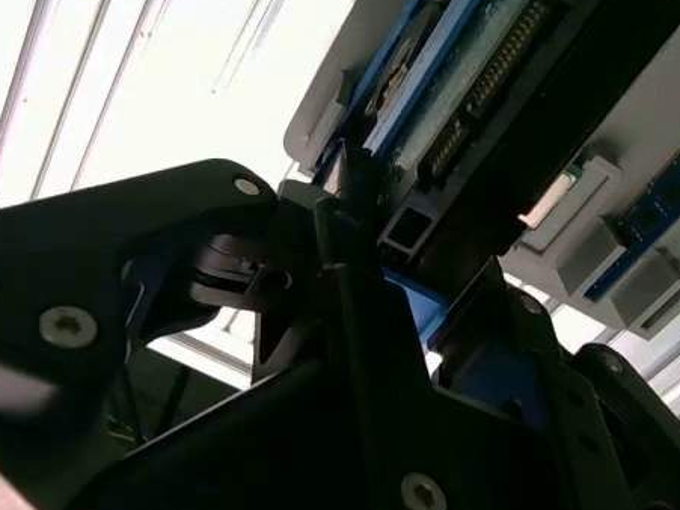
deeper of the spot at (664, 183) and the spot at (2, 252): the spot at (664, 183)
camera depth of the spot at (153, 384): 141.9 centimeters
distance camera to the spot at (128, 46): 26.2 centimeters
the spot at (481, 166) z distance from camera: 11.4 centimeters
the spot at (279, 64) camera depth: 26.1 centimeters
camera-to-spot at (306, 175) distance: 27.2 centimeters
